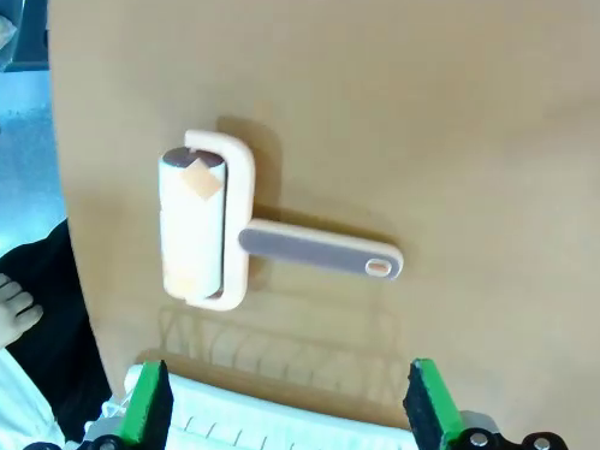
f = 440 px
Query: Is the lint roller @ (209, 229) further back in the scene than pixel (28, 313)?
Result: No
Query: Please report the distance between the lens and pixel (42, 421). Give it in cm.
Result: 51.6 centimeters
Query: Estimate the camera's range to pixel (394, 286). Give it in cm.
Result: 31.0 centimeters
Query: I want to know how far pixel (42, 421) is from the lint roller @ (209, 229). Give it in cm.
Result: 48.2 centimeters
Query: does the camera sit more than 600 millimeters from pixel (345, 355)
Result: No
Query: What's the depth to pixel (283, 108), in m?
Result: 0.276 meters
